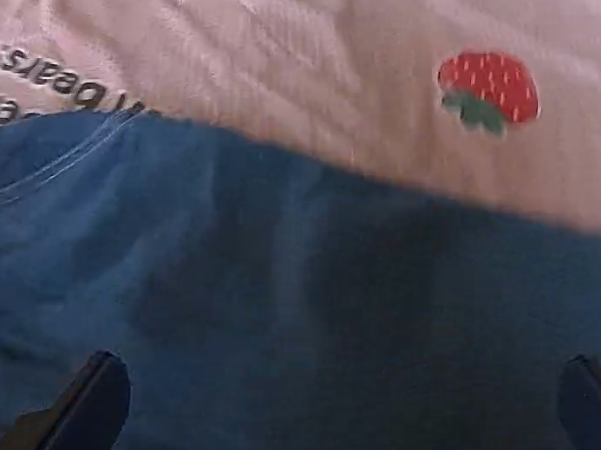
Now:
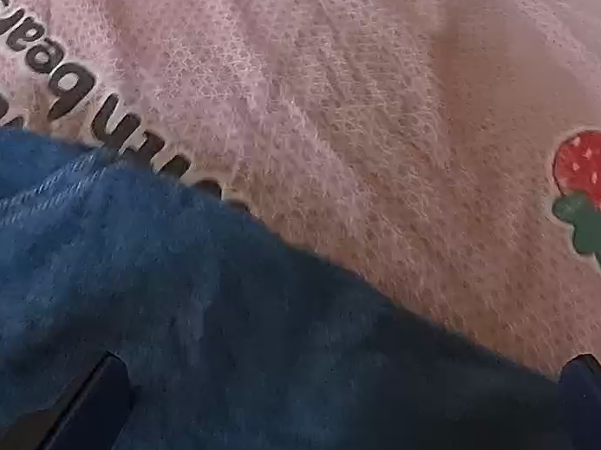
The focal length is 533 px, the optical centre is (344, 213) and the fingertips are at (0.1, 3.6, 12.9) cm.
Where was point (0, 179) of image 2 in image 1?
[61, 142]
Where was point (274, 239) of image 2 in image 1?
[250, 143]
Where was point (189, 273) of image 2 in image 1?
[198, 165]
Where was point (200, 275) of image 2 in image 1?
[205, 167]
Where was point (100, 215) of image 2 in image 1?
[134, 142]
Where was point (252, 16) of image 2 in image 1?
[207, 29]
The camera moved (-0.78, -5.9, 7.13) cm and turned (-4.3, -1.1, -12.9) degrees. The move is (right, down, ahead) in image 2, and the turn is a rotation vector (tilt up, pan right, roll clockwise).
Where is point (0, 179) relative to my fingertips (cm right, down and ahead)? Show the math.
Match in image 1: (61, 142)
Lens distortion: too large to triangulate
Depth: about 12.3 cm
Right of the camera: about -9.4 cm
Down from the camera: about -0.9 cm
From the fingertips = (right, down, depth) - fingertips = (-9.4, -0.9, 12.3) - (0.1, 3.6, 12.9) = (-9.5, -4.5, -0.6) cm
Would closing now pinch that exact spot? no
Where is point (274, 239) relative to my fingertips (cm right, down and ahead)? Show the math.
Match in image 1: (250, 143)
Lens distortion: small
Without the rotation = (250, 143) rotated by (4.3, 1.1, 12.9) degrees = (282, 84)
Shift in y = 84 - 239 = -155 px
Pixels from centre = 84 - 213 = -129 px
Depth = (focal length * move down - pixels from centre * move ahead) / shift = (533 * (-5.9) - (-129) * 7.13) / (-155) = (-3144.7 - (-919.77)) / (-155) = -2224.93 / (-155) = 14.4 cm
Right of the camera = (x - centre x) * depth / focal length = (274 - 344) * 14.4 / 533 = -1.9 cm
Down from the camera = (y - centre y) * depth / focal length = (239 - 213) * 14.4 / 533 = 0.7 cm
From the fingertips = (right, down, depth) - fingertips = (-1.9, 0.7, 14.4) - (0.1, 3.6, 12.9) = (-2.0, -2.9, 1.5) cm
Would closing now pinch that exact spot? no
